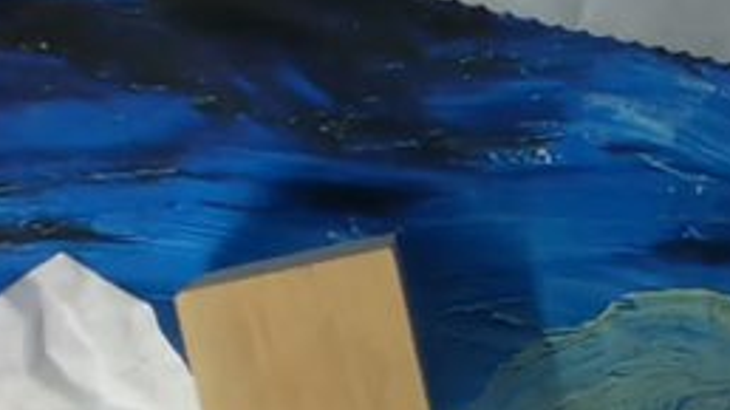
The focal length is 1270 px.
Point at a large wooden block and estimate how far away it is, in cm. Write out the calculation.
Pixel: (301, 343)
Edges: (202, 397), (415, 351)
Size in the image = √((415 - 202)² + (397 - 351)²) = 218 px
Real size ≈ 5.7 cm
Distance from the camera = focal length · real size / size in the image = 1270 · 5.7 / 218 = 33.2 cm
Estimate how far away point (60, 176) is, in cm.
38.0
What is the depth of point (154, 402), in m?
0.383
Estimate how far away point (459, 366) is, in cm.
39.0
